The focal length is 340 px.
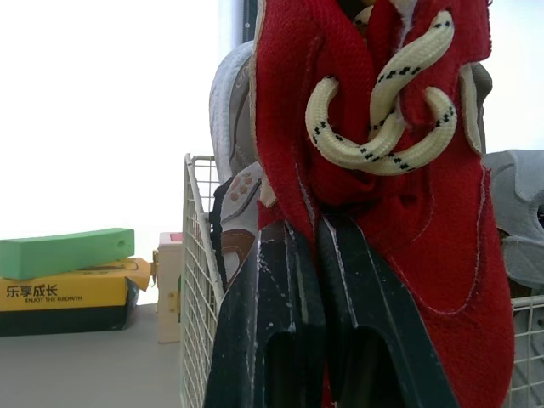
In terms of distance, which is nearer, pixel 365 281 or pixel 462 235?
pixel 365 281

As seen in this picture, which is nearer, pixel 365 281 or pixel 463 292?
pixel 365 281

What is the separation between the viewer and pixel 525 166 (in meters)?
0.167

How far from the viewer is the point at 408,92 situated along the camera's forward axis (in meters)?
0.071

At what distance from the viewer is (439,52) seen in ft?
0.220

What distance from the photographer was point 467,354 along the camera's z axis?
89 mm

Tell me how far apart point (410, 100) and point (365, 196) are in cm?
2.5

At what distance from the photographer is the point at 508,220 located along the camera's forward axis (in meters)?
0.164

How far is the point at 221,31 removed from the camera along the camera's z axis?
688 millimetres

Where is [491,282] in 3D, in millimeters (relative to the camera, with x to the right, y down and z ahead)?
(62, 22, 96)

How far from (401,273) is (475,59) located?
0.057m

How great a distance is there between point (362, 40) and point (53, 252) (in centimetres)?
49.2

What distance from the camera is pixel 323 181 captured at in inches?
3.25

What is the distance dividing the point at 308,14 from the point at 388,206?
50mm

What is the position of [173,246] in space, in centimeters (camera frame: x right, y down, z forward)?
(-12.7, 5.4, 43.0)

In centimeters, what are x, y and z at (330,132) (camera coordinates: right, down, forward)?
(1.2, -1.6, 7.4)

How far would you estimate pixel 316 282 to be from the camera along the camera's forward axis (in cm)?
6.5

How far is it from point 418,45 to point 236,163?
0.460ft

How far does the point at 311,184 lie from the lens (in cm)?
8.5
